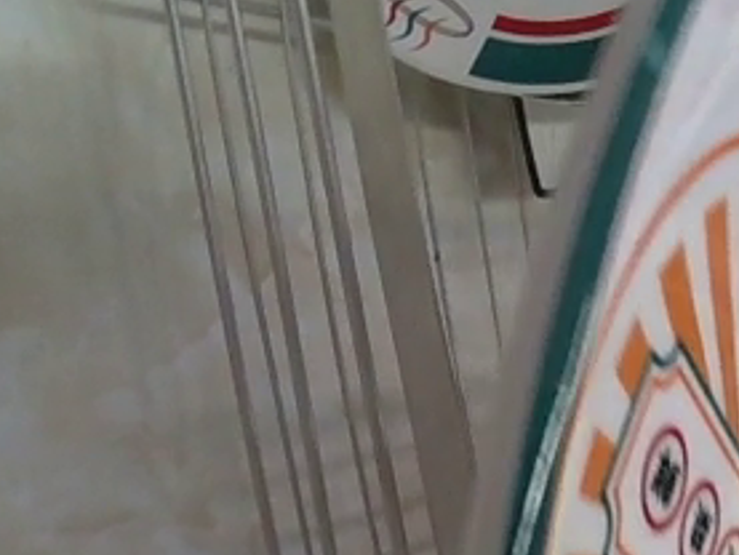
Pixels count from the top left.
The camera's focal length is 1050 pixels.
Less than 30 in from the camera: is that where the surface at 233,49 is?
yep
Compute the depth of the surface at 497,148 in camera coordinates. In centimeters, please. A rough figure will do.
46 cm.
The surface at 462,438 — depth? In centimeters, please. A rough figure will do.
Maybe 22 cm.
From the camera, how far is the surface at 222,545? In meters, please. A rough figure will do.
Its depth is about 0.31 m.
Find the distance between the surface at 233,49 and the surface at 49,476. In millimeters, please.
They're about 151 mm apart.
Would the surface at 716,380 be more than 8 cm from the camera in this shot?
yep
